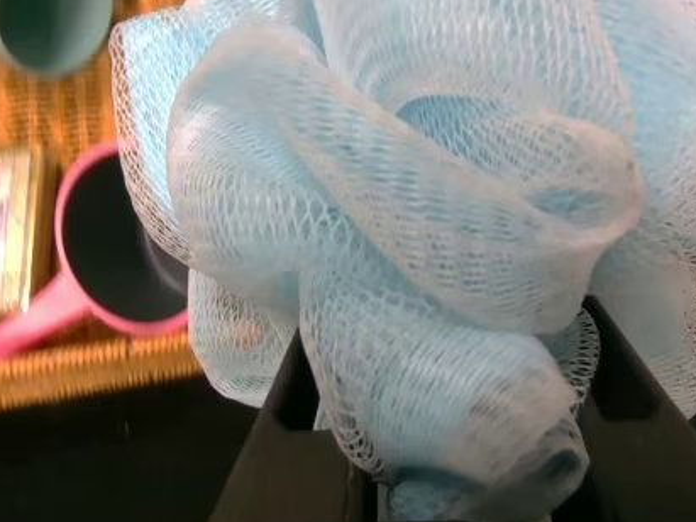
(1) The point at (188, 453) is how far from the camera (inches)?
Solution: Maybe 11.6 in.
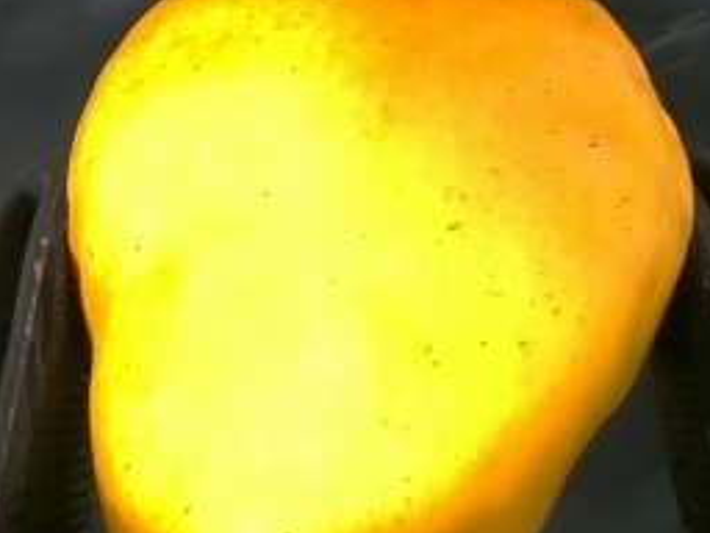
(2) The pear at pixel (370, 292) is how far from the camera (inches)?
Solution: Maybe 2.8 in.
